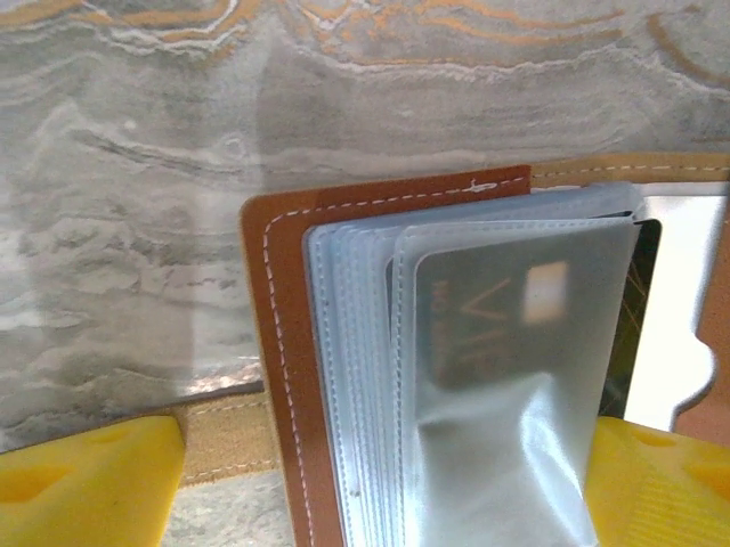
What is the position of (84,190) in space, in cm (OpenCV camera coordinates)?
(-4.9, -1.4, 7.7)

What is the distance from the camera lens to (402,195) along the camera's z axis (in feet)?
0.285

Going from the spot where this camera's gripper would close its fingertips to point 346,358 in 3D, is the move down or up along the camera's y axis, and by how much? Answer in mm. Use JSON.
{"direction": "up", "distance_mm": 19}

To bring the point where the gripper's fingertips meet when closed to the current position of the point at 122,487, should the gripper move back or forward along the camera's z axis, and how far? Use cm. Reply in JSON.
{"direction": "back", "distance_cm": 1.9}

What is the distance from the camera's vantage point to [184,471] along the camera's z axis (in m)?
0.099

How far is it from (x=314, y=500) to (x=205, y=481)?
0.025m

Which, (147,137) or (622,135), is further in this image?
(622,135)

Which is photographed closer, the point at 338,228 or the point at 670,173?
the point at 338,228

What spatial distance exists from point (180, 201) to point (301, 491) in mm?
68

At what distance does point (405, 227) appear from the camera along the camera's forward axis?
7.4 cm

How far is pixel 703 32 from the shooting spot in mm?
94

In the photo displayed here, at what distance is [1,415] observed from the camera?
8.6cm

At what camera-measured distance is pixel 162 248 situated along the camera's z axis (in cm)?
8.3

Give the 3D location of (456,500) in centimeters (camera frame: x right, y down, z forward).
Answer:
(1.7, 4.5, 8.9)

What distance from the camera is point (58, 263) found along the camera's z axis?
0.261ft

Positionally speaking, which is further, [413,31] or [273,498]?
[273,498]

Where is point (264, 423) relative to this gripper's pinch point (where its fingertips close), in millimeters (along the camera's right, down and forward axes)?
(-25, -2, 5)

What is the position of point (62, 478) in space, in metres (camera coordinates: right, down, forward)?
(-0.046, 0.030, 0.066)

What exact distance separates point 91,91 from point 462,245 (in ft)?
0.217

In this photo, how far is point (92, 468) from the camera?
0.068m

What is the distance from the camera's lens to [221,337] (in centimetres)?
9.1

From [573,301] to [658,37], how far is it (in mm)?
59

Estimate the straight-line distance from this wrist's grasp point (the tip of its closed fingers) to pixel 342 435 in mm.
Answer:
7

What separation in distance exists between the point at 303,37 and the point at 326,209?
0.098ft
